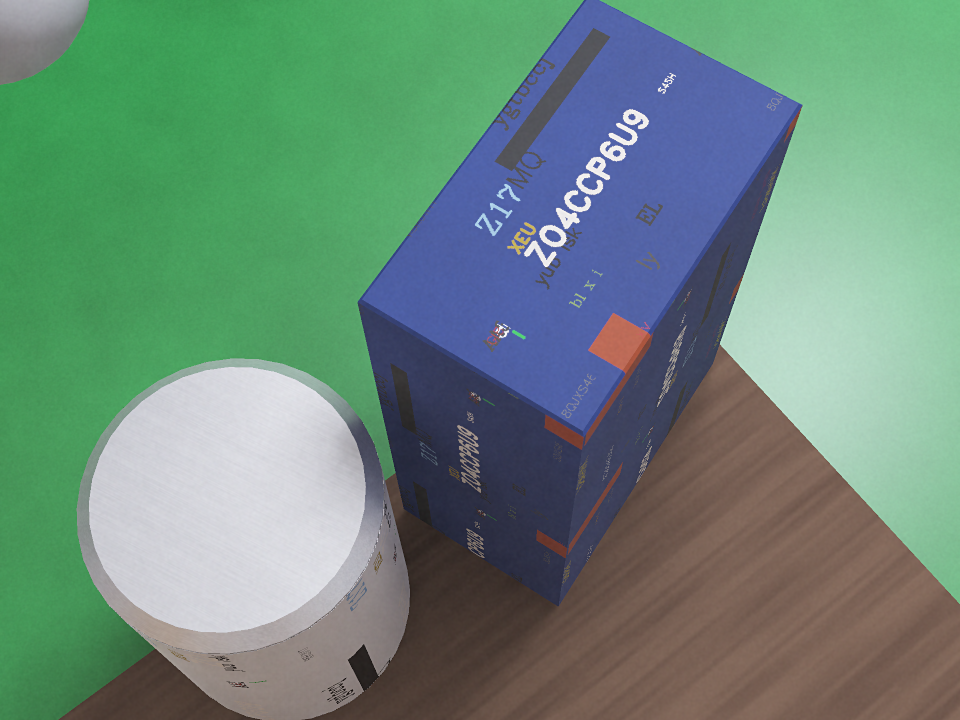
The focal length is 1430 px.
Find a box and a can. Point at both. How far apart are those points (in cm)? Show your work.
Box: pixel (570, 291), depth ≈ 30.9 cm
Can: pixel (248, 537), depth ≈ 33.6 cm
Gap across the image ≈ 9.3 cm
Depth gap = 33.6 - 30.9 = 2.7 cm
Straight-line distance = √(gap across the image² + depth gap²) = √(9.3² + 2.7²) = 9.7 cm
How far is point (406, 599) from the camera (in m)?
0.423
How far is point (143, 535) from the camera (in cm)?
33.7
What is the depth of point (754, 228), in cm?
37.1
